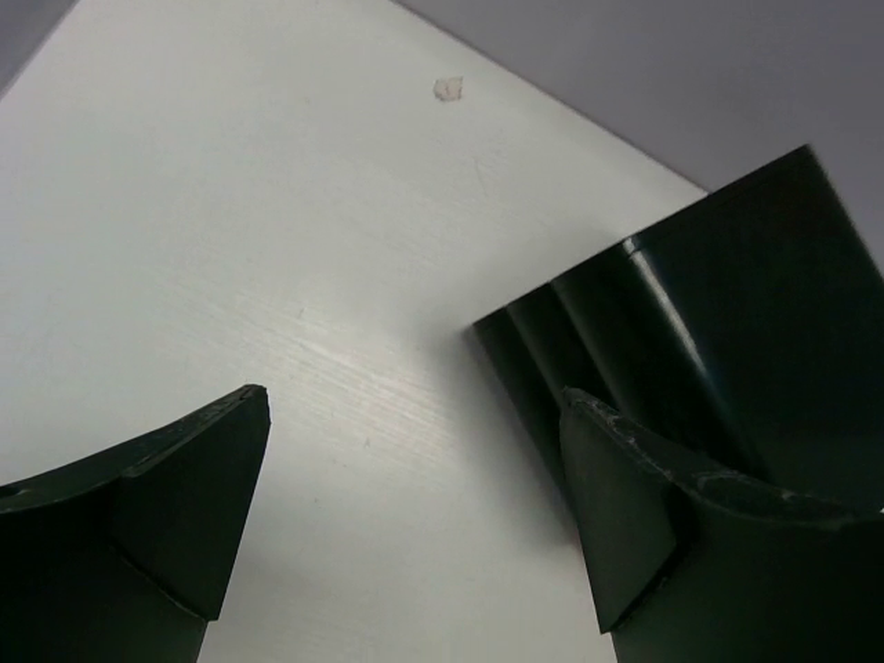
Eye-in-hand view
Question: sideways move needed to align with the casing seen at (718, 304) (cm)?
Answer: 14.9 centimeters to the right

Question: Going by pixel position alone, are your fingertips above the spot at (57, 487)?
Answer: yes

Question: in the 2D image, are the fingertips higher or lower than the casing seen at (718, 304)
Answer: lower

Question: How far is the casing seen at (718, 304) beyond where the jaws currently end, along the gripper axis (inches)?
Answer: about 4.1 inches

